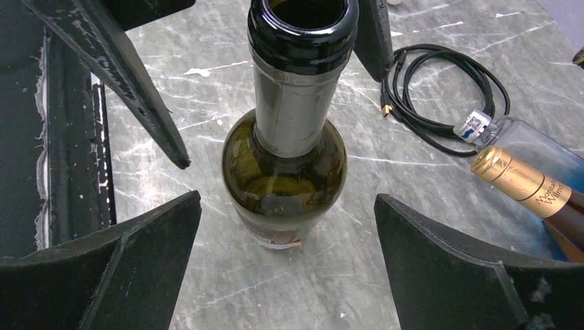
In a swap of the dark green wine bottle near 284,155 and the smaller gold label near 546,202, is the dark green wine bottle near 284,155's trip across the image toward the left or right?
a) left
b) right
b) right
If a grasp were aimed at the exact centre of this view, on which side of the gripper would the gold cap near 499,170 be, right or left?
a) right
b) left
a) right
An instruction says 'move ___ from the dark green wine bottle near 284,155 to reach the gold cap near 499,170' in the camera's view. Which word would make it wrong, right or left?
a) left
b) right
a) left
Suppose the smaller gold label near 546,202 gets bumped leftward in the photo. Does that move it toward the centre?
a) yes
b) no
a) yes
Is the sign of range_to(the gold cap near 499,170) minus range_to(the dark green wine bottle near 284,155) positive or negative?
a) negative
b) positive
b) positive
